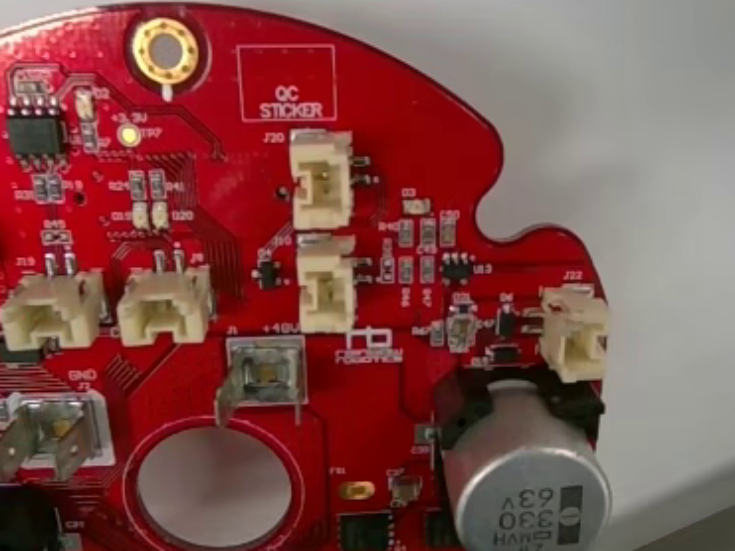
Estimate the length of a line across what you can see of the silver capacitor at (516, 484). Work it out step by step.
Physical size: about 1.9 cm
Opposite edges: (464, 434), (585, 550)
Apparent size = sqrt((585 - 464)^2 + (550 - 434)^2) = 168 px
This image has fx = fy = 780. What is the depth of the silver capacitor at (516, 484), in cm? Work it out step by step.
Depth = focal length * physical size / apparent size = 780 * 1.9 / 168 = 8.8 cm
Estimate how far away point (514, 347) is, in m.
0.095
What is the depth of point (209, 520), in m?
0.099
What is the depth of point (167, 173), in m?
0.081
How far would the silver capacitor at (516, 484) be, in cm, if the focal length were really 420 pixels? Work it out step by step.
Depth = focal length * physical size / apparent size = 420 * 1.9 / 168 = 4.8 cm
